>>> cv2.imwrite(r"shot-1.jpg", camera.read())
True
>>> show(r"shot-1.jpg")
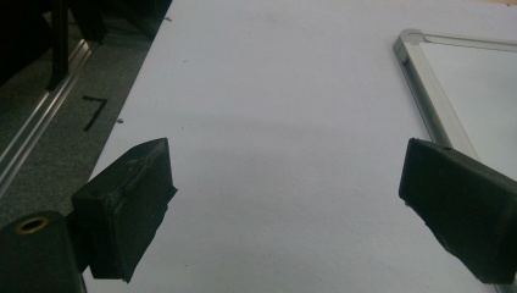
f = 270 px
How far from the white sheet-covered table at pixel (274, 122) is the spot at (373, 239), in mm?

~96 mm

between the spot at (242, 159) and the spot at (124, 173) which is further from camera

the spot at (242, 159)

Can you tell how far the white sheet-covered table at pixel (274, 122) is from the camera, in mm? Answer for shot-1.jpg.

~188 mm

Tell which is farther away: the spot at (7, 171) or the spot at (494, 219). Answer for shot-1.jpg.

the spot at (7, 171)

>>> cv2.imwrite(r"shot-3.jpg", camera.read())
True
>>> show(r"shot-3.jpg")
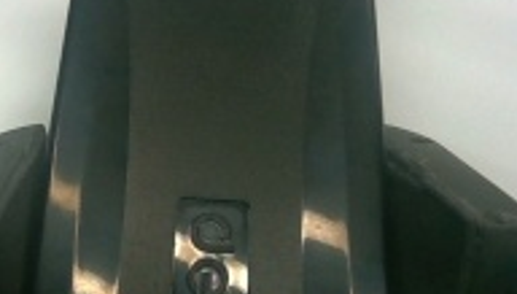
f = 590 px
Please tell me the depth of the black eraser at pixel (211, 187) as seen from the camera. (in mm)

~79 mm

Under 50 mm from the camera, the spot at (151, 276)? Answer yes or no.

no

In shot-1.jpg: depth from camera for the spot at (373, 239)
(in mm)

~146 mm

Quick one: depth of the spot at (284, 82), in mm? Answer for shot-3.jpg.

~87 mm

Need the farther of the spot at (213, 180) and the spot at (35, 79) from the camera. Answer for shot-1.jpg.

the spot at (35, 79)

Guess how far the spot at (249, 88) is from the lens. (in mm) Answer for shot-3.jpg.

~86 mm

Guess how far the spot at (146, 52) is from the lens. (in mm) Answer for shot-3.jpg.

~86 mm

